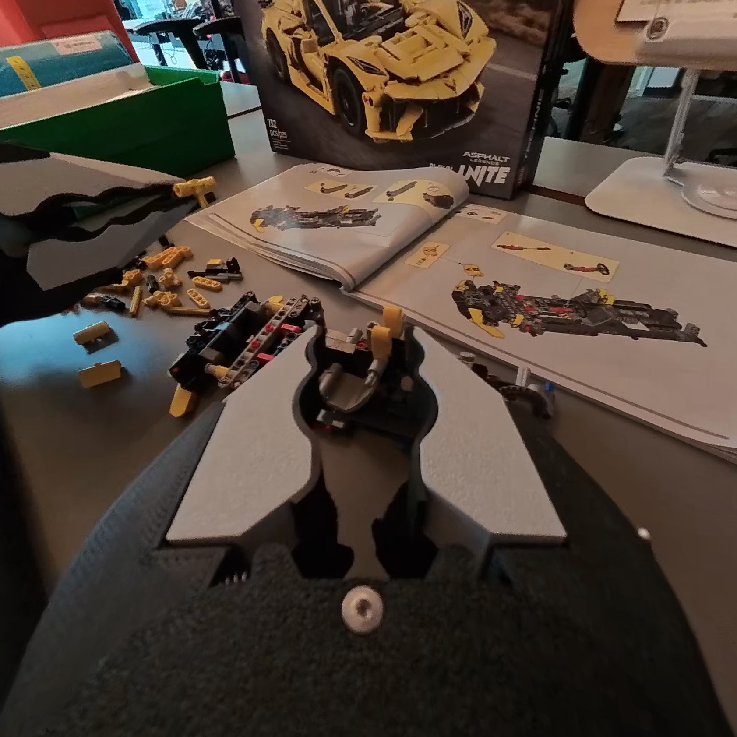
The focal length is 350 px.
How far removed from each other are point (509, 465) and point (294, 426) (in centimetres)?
5.0

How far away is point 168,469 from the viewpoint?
7.6cm

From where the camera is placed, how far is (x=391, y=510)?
176 mm

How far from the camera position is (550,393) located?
20.2cm

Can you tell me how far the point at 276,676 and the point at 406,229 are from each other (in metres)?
0.33

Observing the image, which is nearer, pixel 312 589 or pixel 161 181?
pixel 312 589

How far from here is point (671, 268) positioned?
27.9cm

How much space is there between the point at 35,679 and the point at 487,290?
0.946ft

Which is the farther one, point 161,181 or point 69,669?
point 161,181

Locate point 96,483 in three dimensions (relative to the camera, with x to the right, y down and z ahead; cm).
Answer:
(-15.3, 6.4, 20.1)

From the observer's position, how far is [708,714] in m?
0.04

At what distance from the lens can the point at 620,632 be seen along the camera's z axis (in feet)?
0.17

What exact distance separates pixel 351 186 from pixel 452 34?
16.9cm

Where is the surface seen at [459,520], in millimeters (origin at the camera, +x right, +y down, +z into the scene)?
(17, 28, 66)

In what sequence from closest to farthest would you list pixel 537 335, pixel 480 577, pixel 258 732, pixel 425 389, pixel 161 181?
pixel 258 732 → pixel 480 577 → pixel 425 389 → pixel 161 181 → pixel 537 335

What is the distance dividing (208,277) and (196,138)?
1.010 ft

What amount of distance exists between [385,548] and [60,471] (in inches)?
7.65

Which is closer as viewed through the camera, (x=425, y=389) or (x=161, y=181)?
(x=425, y=389)

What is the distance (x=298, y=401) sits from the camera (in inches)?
3.71

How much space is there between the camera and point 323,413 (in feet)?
0.68

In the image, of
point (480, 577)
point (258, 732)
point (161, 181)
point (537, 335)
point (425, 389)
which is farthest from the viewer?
point (537, 335)

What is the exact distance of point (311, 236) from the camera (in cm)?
34.9

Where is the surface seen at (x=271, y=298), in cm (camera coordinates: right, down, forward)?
(-7.9, -5.8, 28.9)
